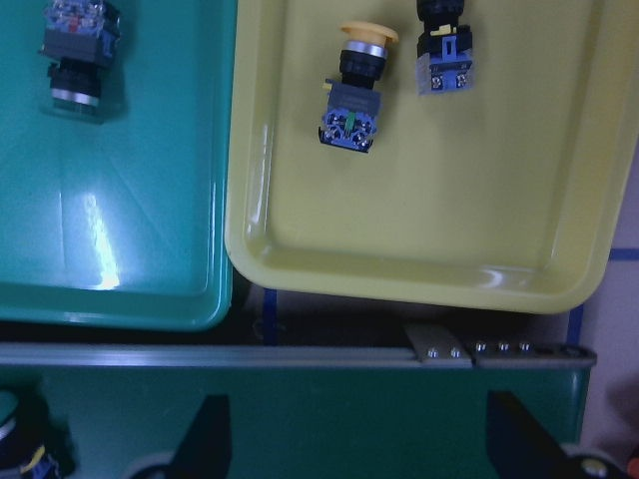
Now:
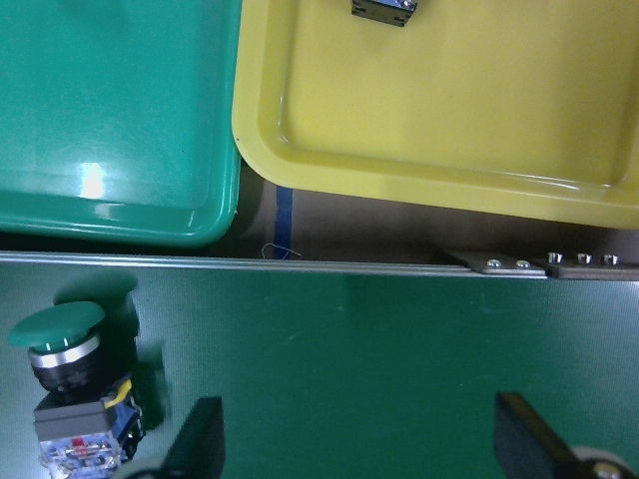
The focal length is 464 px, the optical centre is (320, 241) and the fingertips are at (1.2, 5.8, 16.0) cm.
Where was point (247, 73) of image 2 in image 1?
[235, 197]
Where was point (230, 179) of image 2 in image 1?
[225, 277]
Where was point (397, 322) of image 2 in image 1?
[358, 404]
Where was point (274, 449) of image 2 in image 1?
out of view
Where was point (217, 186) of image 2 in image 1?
[214, 280]
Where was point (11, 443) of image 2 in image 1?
out of view
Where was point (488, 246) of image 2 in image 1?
[436, 317]
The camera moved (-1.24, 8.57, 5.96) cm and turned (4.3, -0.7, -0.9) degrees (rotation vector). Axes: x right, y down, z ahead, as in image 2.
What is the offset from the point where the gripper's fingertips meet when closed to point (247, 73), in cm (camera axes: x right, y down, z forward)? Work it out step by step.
In image 1: (235, 197)
Lens distortion: small
Corrected for the turn = (235, 197) rotated by (-4.3, 0.7, 0.9) degrees = (242, 231)
Shift in y = 231 - 73 = 158 px
Pixels from centre = 231 - 241 = -10 px
Depth = (focal length · move down - pixels from centre · move ahead) / shift = (464 · 8.57 - (-10) · 5.96) / 158 = (3976.48 - (-59.6)) / 158 = 4036.08 / 158 = 25.5 cm
Right of the camera = (x - centre x) · depth / focal length = (247 - 320) · 25.5 / 464 = -4.0 cm
Down from the camera = (y - centre y) · depth / focal length = (73 - 241) · 25.5 / 464 = -9.2 cm
Offset = (right, down, depth) - fingertips = (-4.0, -9.2, 25.5) - (1.2, 5.8, 16.0) = (-5.2, -15.0, 9.5) cm
Would closing now pinch that exact spot? no
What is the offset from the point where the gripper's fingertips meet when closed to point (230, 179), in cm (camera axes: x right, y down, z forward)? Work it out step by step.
In image 1: (225, 277)
Lens distortion: small
Corrected for the turn = (225, 277) rotated by (-4.3, 0.7, 0.9) degrees = (229, 311)
Shift in y = 311 - 179 = 132 px
Pixels from centre = 311 - 241 = 70 px
Depth = (focal length · move down - pixels from centre · move ahead) / shift = (464 · 8.57 - 70 · 5.96) / 132 = (3976.48 - 417.2) / 132 = 3559.28 / 132 = 27.0 cm
Right of the camera = (x - centre x) · depth / focal length = (230 - 320) · 27.0 / 464 = -5.2 cm
Down from the camera = (y - centre y) · depth / focal length = (179 - 241) · 27.0 / 464 = -3.6 cm
Offset = (right, down, depth) - fingertips = (-5.2, -3.6, 27.0) - (1.2, 5.8, 16.0) = (-6.4, -9.4, 11.0) cm
Would closing now pinch that exact spot? no
